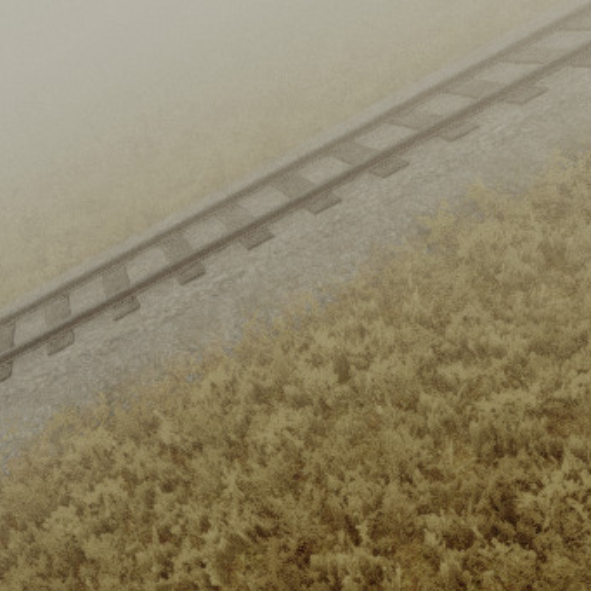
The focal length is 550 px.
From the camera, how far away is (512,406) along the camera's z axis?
540 cm

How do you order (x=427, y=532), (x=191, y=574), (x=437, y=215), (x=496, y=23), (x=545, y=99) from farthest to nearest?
(x=496, y=23)
(x=545, y=99)
(x=437, y=215)
(x=191, y=574)
(x=427, y=532)

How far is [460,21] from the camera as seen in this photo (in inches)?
645

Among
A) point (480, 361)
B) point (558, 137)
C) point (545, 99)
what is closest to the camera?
point (480, 361)

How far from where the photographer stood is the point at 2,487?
22.6ft

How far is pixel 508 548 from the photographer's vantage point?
4.30m

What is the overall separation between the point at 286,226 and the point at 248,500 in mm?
4913

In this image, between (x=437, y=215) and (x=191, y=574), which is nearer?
(x=191, y=574)

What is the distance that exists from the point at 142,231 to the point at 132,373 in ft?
17.4

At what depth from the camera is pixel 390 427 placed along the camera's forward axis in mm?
5625

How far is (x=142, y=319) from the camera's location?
336 inches

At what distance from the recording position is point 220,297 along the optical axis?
28.0 feet

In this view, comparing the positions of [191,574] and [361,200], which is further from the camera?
[361,200]

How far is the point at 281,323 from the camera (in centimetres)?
752

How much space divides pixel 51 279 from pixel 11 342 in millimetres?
3009

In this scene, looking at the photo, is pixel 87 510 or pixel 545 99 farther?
pixel 545 99

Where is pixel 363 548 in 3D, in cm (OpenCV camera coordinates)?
(56, 215, 458)

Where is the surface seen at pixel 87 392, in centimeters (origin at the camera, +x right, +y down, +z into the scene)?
(-304, 141, 762)

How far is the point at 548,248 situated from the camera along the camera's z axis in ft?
25.4

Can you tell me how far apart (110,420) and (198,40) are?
29300 mm

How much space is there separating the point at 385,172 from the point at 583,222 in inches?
123
